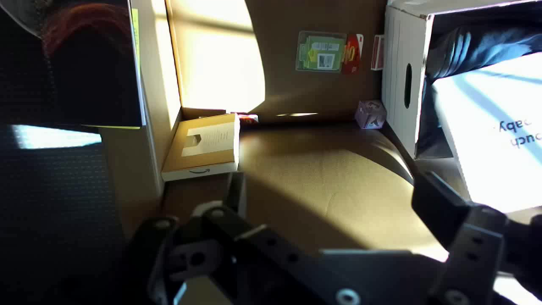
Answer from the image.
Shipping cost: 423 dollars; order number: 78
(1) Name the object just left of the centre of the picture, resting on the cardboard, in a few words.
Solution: a small cardboard box
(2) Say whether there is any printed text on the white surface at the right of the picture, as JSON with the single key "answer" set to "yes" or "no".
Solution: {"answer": "yes"}
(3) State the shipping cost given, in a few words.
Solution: 423 dollars
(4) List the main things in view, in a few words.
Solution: cardboard surfaces, boxes, small cube, green and red packets, black gripper
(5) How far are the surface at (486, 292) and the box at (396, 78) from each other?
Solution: 75.3 centimeters.
